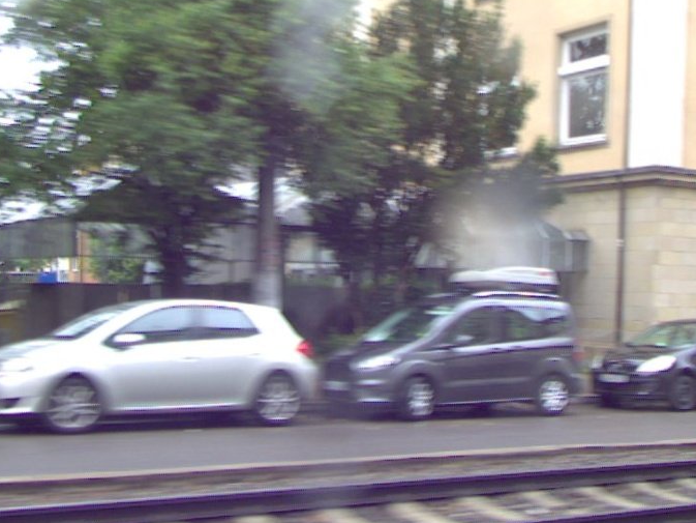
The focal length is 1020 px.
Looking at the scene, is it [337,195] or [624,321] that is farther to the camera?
[624,321]

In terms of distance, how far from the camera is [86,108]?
1455cm

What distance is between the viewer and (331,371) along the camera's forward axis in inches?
546

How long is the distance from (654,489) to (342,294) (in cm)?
1492

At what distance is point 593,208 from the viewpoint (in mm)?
24437

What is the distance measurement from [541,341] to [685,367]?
3289mm

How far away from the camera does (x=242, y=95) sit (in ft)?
48.7

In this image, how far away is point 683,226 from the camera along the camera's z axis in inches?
929

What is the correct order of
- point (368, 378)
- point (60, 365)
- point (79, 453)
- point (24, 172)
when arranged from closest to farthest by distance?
point (79, 453) < point (60, 365) < point (368, 378) < point (24, 172)

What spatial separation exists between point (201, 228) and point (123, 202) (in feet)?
6.77

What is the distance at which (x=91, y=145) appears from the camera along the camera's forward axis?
1454 cm

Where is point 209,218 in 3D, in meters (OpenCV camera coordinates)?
(-2.63, -0.78, 19.22)

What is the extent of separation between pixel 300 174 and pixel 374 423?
477cm

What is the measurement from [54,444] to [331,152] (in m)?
7.62

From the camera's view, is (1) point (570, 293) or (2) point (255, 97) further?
(1) point (570, 293)

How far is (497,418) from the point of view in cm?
1265

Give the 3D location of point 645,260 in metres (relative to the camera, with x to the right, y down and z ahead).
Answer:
(6.64, -0.01, 23.06)

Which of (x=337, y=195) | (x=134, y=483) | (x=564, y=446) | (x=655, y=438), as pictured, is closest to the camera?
(x=134, y=483)

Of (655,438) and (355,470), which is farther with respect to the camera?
(655,438)

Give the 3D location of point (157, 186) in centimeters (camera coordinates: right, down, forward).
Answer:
(-325, -121, 1735)

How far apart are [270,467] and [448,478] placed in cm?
143

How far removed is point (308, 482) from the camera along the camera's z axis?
7.44 metres

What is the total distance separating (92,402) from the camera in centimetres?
1141
